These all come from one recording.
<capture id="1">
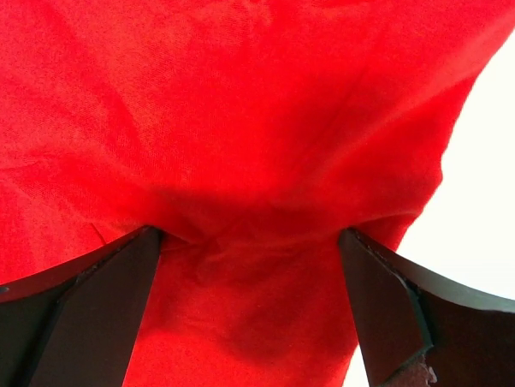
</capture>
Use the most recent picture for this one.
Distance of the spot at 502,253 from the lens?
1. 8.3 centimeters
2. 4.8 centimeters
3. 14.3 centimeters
3
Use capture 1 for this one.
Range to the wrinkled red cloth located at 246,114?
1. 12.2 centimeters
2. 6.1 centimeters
1
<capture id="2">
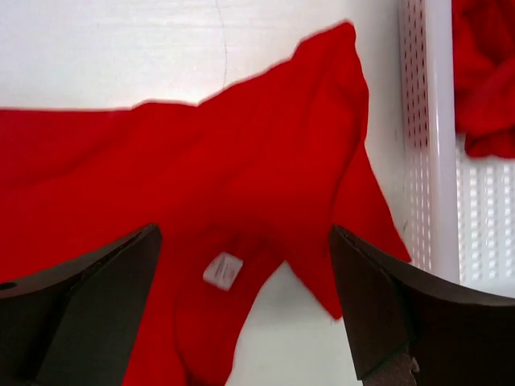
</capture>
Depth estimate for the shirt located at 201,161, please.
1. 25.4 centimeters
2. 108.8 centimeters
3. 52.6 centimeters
1
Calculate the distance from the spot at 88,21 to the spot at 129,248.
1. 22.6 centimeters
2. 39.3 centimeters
1
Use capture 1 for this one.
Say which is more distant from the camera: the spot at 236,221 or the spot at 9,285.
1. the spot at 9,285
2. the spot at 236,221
2
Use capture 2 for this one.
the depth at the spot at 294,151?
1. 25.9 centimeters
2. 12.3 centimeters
1
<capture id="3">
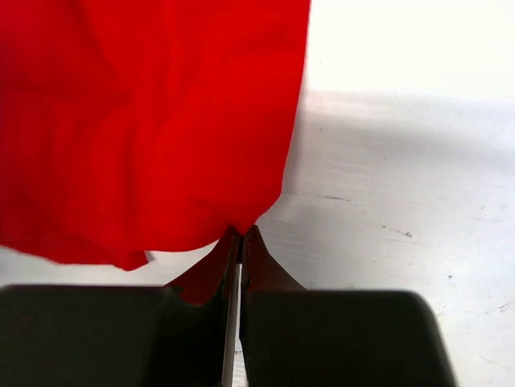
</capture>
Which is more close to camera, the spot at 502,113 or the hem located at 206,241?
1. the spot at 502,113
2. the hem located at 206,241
1
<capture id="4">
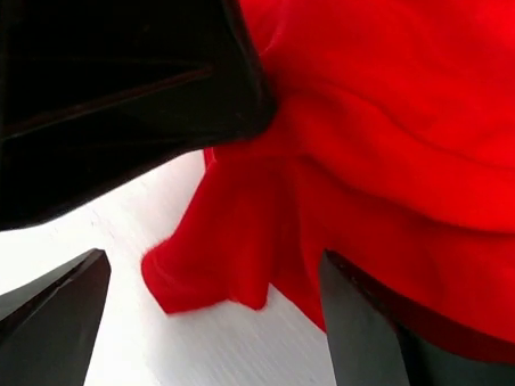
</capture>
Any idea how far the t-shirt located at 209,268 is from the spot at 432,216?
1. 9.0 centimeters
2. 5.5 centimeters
1
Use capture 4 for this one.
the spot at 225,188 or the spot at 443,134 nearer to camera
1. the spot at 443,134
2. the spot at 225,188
1
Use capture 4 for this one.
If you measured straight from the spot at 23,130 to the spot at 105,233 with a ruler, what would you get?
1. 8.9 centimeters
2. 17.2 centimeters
2
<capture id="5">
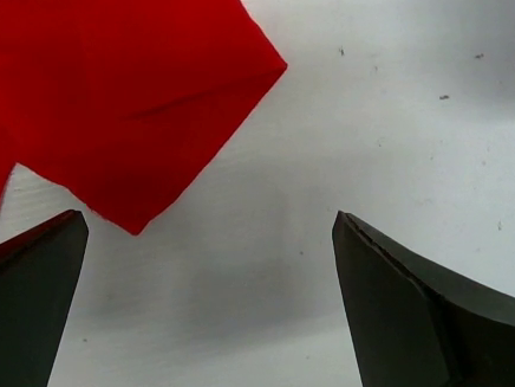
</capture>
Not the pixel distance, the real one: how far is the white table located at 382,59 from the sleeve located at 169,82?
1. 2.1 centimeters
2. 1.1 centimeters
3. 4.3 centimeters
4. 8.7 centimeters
4
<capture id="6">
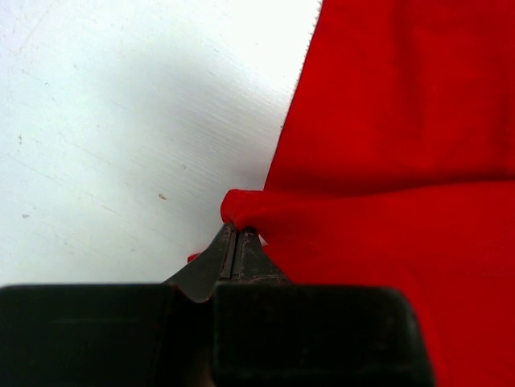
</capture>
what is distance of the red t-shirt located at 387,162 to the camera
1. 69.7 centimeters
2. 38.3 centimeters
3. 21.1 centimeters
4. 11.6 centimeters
3
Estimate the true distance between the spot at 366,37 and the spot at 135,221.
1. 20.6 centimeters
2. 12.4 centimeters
1
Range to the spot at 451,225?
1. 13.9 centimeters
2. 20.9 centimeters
2
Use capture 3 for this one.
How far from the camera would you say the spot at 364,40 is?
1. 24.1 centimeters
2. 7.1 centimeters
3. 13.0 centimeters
3
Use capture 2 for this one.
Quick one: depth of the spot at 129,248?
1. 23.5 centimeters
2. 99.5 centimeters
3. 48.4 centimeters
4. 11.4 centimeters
4
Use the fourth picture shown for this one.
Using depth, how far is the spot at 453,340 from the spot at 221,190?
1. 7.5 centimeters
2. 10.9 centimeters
2
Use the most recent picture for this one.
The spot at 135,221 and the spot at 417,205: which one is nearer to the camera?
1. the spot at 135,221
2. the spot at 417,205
2
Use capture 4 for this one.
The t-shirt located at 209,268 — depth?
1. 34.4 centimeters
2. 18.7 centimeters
2
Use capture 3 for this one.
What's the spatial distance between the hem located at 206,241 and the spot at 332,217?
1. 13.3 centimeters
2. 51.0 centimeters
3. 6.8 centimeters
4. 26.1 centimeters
3
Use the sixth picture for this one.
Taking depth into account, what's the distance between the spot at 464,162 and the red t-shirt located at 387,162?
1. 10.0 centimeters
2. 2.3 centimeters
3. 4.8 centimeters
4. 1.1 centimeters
3
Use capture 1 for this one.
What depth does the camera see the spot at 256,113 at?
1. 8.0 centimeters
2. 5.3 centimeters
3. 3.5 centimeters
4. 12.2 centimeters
4
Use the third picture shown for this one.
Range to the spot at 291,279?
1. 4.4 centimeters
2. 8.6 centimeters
2
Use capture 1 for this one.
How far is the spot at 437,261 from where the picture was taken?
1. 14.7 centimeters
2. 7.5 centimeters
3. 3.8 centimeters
1
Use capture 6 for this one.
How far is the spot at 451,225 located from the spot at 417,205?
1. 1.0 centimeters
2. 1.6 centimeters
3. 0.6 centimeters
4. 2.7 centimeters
4
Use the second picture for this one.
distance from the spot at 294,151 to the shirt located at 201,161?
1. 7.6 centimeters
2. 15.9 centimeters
1
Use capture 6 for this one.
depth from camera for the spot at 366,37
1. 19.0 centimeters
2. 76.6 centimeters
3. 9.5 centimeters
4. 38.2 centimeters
1
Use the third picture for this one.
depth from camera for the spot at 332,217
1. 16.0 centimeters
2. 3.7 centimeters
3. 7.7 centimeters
1
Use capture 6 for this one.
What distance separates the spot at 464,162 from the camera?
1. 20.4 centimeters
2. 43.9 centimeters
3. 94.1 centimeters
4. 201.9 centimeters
1
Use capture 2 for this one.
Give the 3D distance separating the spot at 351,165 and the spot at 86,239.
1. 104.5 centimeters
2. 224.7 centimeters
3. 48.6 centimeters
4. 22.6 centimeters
4
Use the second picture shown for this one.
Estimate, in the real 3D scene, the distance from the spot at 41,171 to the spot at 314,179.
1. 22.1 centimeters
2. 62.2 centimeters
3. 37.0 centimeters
1
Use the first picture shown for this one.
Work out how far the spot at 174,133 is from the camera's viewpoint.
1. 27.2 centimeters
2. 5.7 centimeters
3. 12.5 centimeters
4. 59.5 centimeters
3
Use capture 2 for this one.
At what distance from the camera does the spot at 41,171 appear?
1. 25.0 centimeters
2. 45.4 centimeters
1
